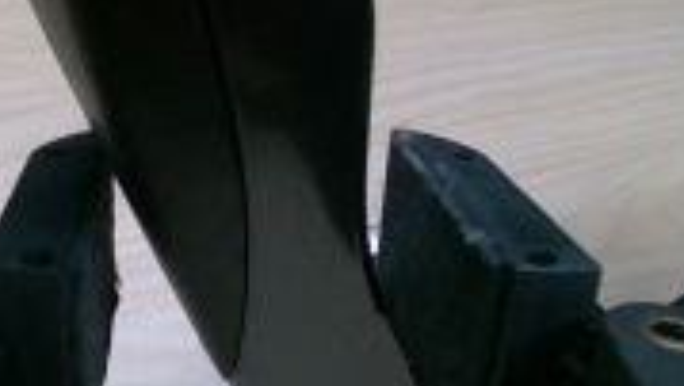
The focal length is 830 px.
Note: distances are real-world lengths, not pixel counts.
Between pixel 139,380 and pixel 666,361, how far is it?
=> 0.208m.
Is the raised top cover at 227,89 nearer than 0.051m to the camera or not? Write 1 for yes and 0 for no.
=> 0
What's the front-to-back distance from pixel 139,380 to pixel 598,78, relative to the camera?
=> 0.236m.
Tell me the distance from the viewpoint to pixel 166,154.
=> 0.077m.
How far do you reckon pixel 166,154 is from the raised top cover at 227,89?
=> 0.009m.
